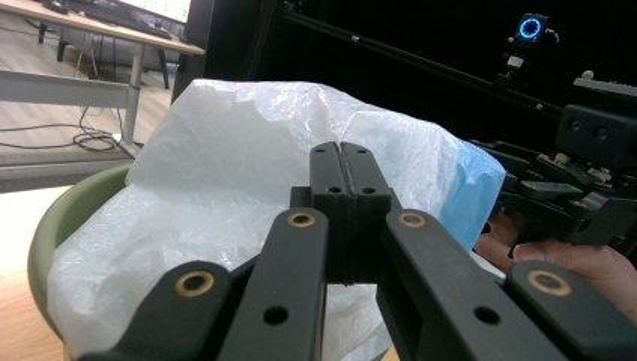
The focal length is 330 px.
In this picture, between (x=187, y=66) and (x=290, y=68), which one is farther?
(x=187, y=66)

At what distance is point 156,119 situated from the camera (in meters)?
2.623

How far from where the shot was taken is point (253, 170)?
15.4 cm

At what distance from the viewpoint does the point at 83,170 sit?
1653mm

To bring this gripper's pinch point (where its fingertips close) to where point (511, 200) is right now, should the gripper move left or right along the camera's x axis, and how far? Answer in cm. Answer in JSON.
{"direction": "right", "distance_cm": 10.9}

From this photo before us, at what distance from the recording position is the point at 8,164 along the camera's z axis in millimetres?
1485

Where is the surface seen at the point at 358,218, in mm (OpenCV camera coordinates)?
(11, 10, 86)

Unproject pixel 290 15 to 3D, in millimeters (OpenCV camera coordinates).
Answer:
(-123, -734, 1448)

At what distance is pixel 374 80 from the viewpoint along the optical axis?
52.36 inches

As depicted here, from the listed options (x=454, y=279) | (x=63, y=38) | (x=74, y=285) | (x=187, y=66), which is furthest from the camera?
(x=63, y=38)

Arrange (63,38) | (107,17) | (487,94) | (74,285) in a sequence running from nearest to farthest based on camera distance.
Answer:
(74,285), (487,94), (107,17), (63,38)

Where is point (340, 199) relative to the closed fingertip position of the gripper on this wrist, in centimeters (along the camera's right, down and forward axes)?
(0.1, 0.9, -2.4)

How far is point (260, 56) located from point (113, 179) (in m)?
1.461

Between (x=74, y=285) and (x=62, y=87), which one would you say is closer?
(x=74, y=285)

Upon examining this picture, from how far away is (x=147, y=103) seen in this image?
9.533 ft

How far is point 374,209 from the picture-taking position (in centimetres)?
8.6

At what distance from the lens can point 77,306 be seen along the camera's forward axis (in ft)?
0.424

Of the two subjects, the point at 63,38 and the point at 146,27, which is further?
the point at 63,38

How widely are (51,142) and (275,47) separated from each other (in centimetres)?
135.1

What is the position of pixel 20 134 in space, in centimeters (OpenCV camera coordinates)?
(-160.6, -24.7, 174.3)

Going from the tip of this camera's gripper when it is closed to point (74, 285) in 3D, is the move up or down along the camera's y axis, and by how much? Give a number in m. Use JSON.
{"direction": "down", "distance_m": 0.048}

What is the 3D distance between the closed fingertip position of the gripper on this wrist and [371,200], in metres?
0.027

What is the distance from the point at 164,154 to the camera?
0.169 metres

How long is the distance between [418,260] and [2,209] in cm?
56.2

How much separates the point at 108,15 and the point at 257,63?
2.254ft

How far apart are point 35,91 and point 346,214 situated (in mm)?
2040

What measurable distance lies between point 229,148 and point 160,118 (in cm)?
284.2
